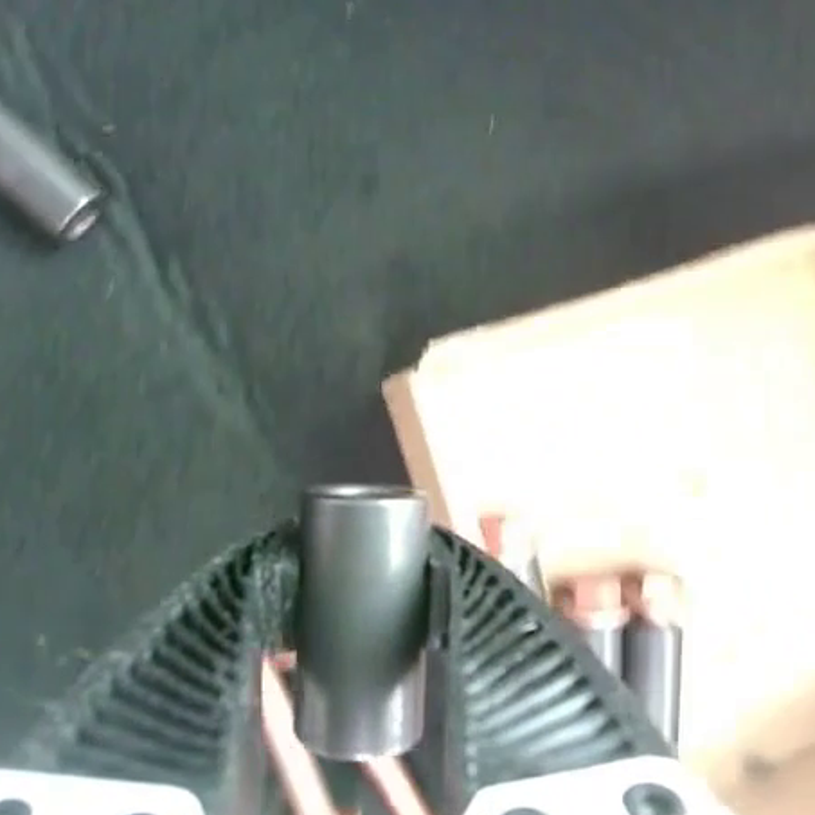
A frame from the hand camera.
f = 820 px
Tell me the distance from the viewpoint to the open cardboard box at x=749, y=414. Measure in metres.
0.277 metres.

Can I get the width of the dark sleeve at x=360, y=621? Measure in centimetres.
2.0 centimetres.

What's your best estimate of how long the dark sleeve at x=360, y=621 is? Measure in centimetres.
4.1 centimetres.

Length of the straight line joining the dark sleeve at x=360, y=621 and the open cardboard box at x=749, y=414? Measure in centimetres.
20.6 centimetres.

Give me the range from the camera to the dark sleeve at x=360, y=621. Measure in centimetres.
11.9 centimetres.

